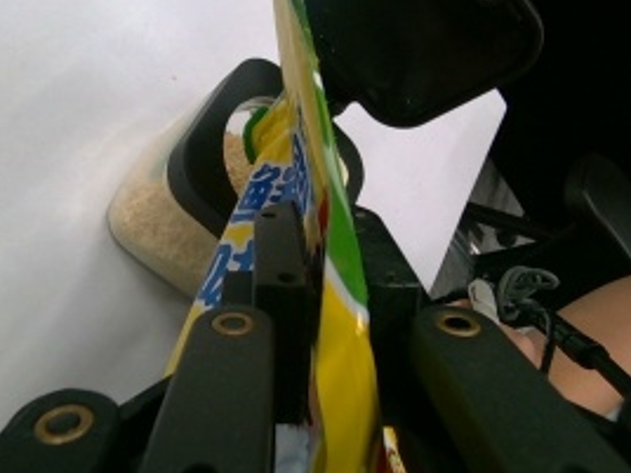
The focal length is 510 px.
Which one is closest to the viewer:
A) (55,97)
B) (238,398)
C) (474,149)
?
(238,398)

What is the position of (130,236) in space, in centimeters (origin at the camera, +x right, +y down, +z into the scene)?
(-8.1, 0.0, 21.6)

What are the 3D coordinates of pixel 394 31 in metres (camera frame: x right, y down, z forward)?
(0.029, -0.076, 0.193)

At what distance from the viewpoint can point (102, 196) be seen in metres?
0.229

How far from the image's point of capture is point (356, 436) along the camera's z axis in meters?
0.074

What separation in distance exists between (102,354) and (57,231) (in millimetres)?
57

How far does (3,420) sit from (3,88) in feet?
0.455

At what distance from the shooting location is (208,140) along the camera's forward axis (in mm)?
178

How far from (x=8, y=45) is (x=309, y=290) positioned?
8.25 inches

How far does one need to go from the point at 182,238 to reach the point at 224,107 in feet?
0.174

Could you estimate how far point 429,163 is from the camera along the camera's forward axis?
0.405m

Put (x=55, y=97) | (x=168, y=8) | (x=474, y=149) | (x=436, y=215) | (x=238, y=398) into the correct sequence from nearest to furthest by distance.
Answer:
(x=238, y=398) < (x=55, y=97) < (x=168, y=8) < (x=436, y=215) < (x=474, y=149)

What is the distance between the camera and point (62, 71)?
0.228 m

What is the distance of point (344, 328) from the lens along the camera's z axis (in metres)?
0.078

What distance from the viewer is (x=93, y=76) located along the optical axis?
0.780 feet

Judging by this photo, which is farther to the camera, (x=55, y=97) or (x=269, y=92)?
(x=55, y=97)

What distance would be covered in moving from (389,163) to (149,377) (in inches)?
8.93

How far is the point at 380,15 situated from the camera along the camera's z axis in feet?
0.625

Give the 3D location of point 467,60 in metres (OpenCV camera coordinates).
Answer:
(0.055, -0.065, 0.193)

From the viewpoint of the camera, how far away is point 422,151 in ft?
1.320

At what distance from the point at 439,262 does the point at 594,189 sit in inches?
6.11

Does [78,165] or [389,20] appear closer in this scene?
[389,20]

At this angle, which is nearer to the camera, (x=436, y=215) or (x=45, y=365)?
(x=45, y=365)
